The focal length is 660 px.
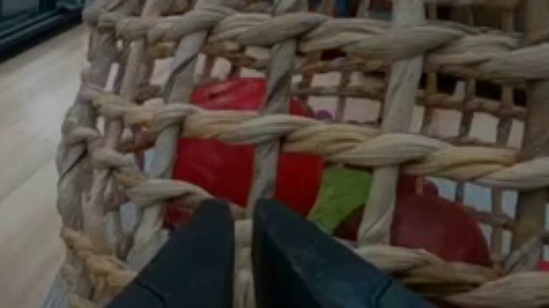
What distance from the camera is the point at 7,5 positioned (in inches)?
133.90

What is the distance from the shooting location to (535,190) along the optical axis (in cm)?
12.0

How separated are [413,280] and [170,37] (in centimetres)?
7.7

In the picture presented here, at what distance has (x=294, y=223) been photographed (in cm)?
9.7

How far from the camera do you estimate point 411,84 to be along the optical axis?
12.8cm

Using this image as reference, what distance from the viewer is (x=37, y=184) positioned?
44.5 cm

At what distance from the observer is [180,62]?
149 mm

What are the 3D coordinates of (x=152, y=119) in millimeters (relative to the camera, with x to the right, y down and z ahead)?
(-27, -8, 143)

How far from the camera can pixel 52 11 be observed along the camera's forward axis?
74.3 centimetres

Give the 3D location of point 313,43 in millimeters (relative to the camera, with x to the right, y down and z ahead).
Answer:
(8, -23, 137)

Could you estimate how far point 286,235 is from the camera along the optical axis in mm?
91

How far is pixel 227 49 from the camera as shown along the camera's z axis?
0.153 m

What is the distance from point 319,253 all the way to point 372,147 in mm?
44

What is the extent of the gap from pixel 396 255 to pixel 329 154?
0.075 feet

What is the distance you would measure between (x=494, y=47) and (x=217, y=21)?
5.9cm

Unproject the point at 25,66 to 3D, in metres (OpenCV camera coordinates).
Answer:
(-0.246, -0.086, 0.625)
